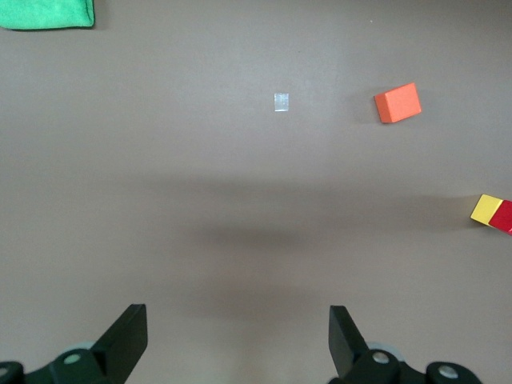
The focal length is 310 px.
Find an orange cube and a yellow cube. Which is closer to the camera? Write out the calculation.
Orange cube: at (398, 104), depth ~ 49.5 cm
Yellow cube: at (488, 204), depth ~ 55.3 cm
Depths: 49.5 < 55.3
Closer to the camera: orange cube
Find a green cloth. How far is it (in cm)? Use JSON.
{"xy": [18, 14], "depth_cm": 49.2}
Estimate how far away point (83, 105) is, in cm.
54.2
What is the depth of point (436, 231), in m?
0.592
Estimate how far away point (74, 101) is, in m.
0.541
